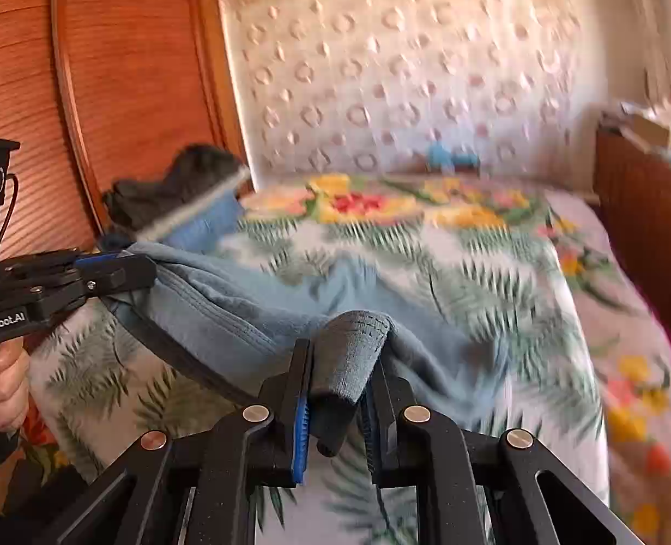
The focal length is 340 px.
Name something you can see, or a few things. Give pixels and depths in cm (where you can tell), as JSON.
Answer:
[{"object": "pants", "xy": [228, 306]}, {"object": "bed", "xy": [446, 274], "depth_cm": 40.4}, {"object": "wooden wardrobe", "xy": [37, 83]}]

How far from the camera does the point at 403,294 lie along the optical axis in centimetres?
38.1

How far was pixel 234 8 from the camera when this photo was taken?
5.802ft

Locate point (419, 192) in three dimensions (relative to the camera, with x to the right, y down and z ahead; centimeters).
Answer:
(33.8, -32.3, 131.8)

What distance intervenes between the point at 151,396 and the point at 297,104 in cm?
219.3

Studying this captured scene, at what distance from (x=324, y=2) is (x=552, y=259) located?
2.121 m

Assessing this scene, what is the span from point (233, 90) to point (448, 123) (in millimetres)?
1514

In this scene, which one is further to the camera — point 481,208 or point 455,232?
point 481,208

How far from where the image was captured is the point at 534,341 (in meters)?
0.286

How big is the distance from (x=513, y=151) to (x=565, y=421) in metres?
1.989

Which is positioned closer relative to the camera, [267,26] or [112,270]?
[112,270]

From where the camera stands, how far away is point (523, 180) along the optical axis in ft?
5.964

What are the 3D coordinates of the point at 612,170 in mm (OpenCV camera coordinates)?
(1558, -565, 1369)

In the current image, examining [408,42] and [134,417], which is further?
[408,42]

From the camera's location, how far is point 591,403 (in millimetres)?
212

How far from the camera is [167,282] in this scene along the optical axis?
159 mm

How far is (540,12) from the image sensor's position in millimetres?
1251

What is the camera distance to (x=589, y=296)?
0.656 metres
